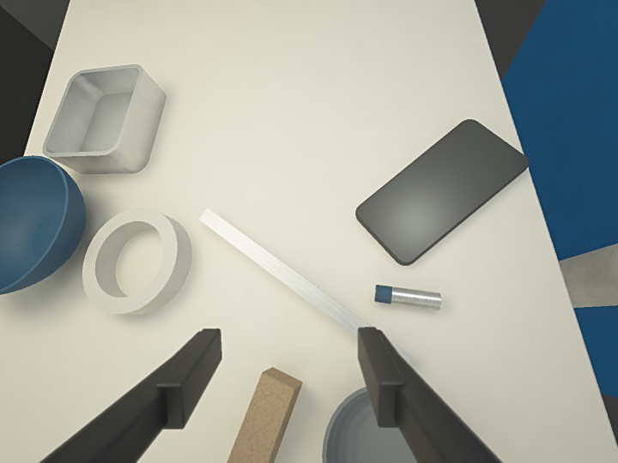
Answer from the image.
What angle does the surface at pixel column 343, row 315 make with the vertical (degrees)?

90

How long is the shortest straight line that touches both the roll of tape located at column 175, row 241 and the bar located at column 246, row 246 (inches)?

0.9

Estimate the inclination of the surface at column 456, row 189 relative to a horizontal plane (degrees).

0

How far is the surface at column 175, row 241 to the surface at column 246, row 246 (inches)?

2.7

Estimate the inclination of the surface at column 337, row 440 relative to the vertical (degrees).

42

